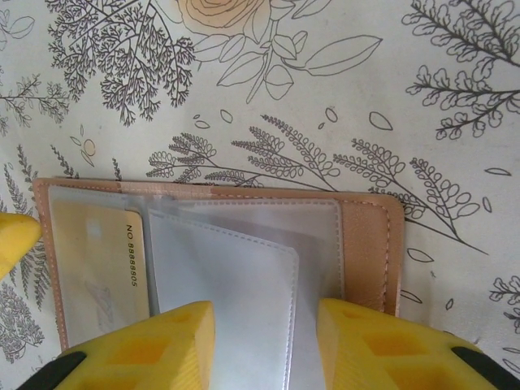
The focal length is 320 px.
- I want to know the distance between the gripper fingertips and the tan credit card.
[a] 8.2 cm [b] 4.6 cm [c] 2.6 cm [d] 1.5 cm
- [a] 8.2 cm
